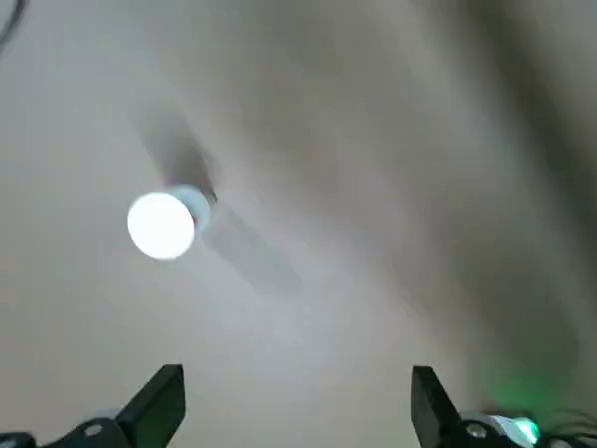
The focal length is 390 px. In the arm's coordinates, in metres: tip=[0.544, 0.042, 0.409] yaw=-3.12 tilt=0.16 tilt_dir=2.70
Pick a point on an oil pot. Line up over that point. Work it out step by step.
Oil pot: at (162, 225)
Going straight down, the gripper lands at: (278, 225)
Gap right in the picture ≈ -0.110 m
Gap up in the picture ≈ 0.029 m
Picture right, in the arm's axes = (cos(yaw), sin(yaw)) = (cos(-3.12), sin(-3.12)) = (-1.000, -0.022)
Picture up, in the arm's axes = (-sin(yaw), cos(yaw)) = (0.022, -1.000)
Move = gap right × picture right + gap up × picture up = -0.110 × (-1.000, -0.022) + 0.029 × (0.022, -1.000) = (0.111, -0.027) m
Goal = tip + move = (0.544, 0.042) + (0.111, -0.027) = (0.655, 0.015) m
Length of the move = √(0.111² + (-0.027)²) = 0.114 m
Already lined up (within 0.02 m)? 0.114 ≥ 0.02, so no
